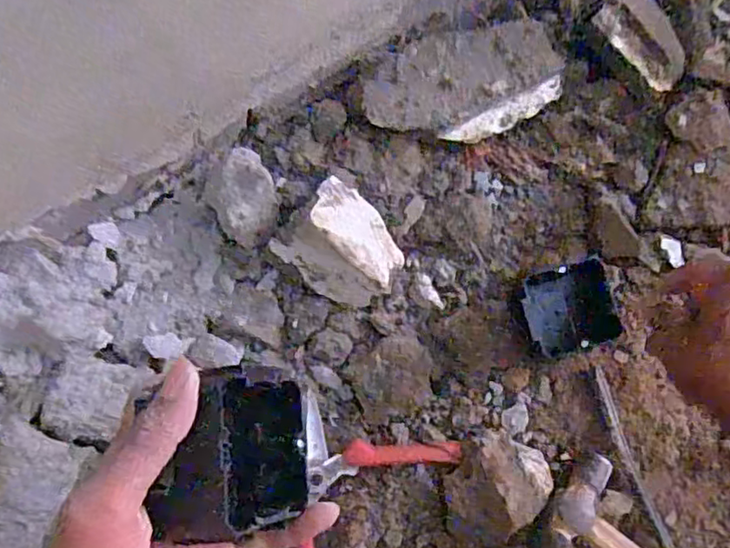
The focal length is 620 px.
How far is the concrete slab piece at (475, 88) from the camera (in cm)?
47.2
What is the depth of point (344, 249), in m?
0.433
